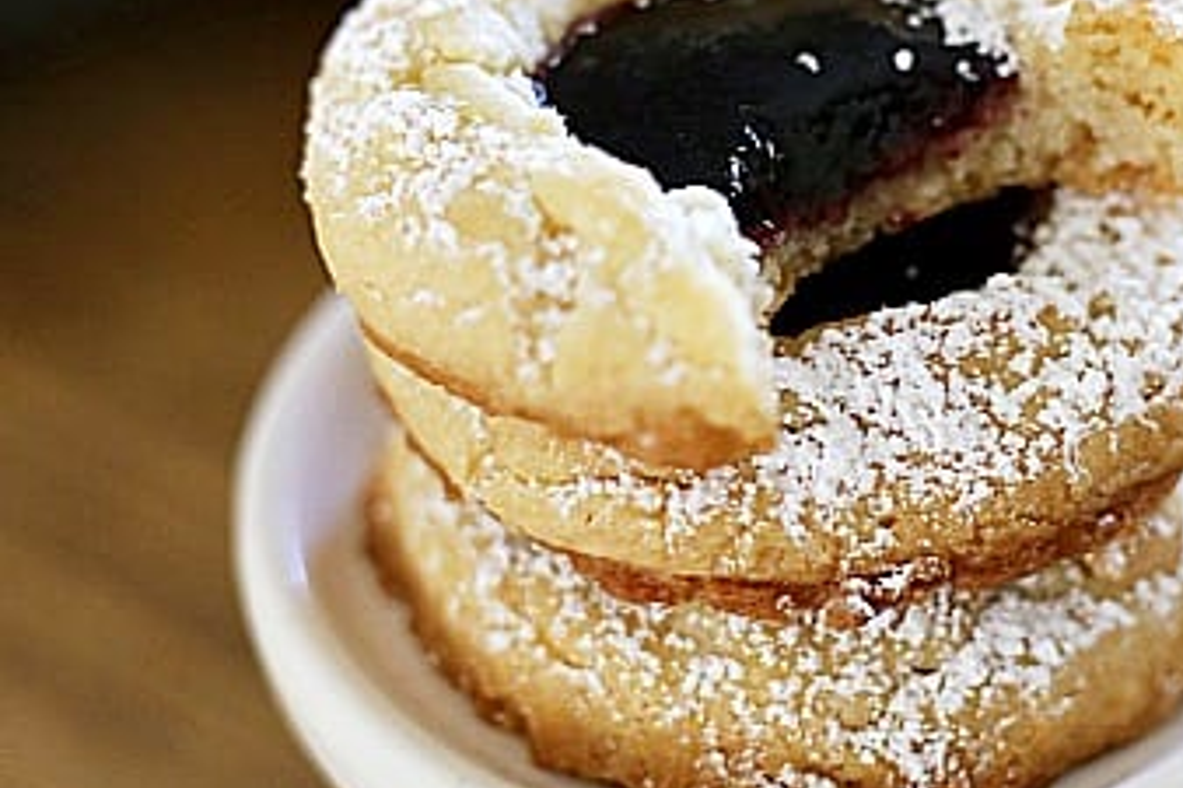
**Question:** Give me the depth of the blueberry jam center at pixel (775, 89).
**Answer:** ~331 millimeters

